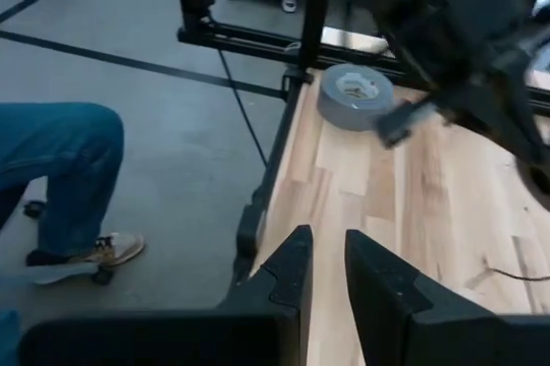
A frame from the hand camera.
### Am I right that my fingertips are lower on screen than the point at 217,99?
yes

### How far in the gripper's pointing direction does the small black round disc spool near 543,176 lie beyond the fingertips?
6.0 in

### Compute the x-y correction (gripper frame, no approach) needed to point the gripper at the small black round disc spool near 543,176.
right: 7.3 in, down: 1.2 in

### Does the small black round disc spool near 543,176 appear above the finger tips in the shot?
yes

